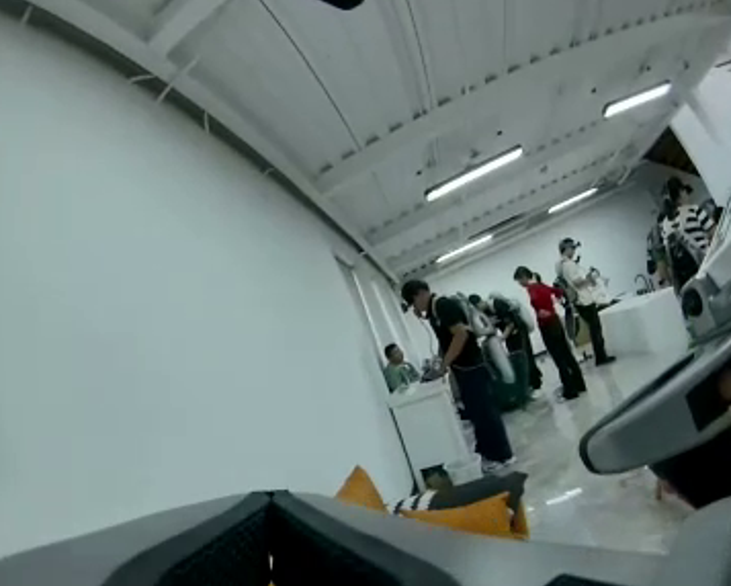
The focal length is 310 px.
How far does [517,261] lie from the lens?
5774 millimetres

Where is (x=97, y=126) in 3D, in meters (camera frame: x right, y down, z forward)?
(-0.859, -0.630, 0.760)

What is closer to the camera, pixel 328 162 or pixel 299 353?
pixel 299 353

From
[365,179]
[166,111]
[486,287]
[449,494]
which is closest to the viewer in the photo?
[449,494]

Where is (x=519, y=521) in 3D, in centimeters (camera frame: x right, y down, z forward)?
(59.9, 76.8, 93.7)

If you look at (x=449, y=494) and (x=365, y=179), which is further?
(x=365, y=179)

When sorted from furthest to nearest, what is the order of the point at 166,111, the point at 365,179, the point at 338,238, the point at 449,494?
the point at 338,238
the point at 365,179
the point at 166,111
the point at 449,494

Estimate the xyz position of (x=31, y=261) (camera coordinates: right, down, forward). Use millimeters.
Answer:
(-665, -97, 404)

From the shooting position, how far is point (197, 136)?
4.795ft

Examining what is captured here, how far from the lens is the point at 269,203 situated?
203.1 centimetres

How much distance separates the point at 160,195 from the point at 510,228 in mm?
5996

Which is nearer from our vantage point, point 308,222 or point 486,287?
point 308,222

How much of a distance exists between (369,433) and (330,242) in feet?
6.851

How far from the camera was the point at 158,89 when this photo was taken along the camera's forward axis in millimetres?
1260

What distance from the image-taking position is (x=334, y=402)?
5.077ft

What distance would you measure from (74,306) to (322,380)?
1210 mm

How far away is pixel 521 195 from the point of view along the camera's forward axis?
5.256 m

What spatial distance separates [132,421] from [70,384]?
154 millimetres

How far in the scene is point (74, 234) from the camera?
1.760 feet

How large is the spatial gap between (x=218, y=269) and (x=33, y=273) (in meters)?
0.688

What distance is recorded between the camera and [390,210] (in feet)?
13.149

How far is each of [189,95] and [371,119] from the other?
1492mm

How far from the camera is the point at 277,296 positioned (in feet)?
4.834
